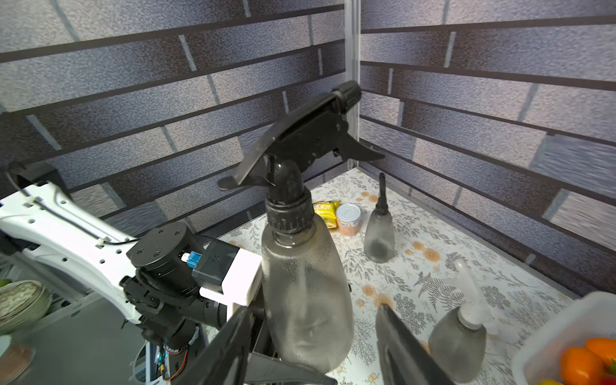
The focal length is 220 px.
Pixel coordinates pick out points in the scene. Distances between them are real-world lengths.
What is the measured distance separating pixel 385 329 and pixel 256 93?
681 millimetres

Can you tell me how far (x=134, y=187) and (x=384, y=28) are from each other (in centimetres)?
82.9

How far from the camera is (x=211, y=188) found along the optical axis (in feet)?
2.30

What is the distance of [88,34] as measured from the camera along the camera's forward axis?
16.69 inches

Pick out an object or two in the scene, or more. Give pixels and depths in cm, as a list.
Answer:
- translucent white nozzle [469, 286]: 32.0 cm

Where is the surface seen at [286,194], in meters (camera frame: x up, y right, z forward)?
(0.000, -0.015, 0.127)

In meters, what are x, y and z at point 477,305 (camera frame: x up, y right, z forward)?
(-0.149, 0.239, 0.309)

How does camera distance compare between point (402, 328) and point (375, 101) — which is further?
point (375, 101)

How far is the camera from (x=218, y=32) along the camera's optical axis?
21.01 inches

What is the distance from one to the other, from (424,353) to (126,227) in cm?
78.6

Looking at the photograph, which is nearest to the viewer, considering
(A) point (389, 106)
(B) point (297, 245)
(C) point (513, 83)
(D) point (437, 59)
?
(B) point (297, 245)

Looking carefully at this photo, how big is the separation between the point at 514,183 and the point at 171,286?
715 millimetres

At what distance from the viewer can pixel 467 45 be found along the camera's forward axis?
19.47 inches

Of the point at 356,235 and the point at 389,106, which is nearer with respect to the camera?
the point at 356,235

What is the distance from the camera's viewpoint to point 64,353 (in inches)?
19.92

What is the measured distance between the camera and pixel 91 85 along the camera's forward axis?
45.7 cm

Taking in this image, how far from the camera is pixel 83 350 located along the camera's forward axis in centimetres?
50.6

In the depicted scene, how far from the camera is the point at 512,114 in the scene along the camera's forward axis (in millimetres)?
478
